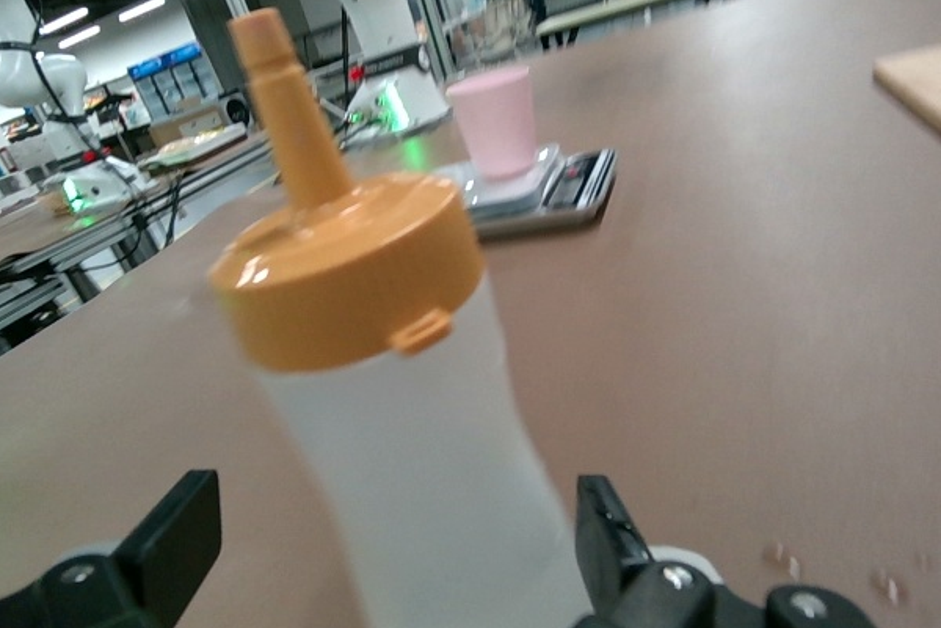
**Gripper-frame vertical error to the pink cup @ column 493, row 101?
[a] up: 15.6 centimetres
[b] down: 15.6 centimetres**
[a]

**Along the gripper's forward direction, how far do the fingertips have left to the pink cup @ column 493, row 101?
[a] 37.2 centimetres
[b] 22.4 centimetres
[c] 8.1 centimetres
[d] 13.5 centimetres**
[a]

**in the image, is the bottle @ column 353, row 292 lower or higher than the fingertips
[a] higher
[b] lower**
[a]

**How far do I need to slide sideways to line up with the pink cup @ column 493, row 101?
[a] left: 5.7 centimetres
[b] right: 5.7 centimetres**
[b]

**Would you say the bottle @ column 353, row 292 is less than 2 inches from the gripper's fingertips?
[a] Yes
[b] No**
[b]

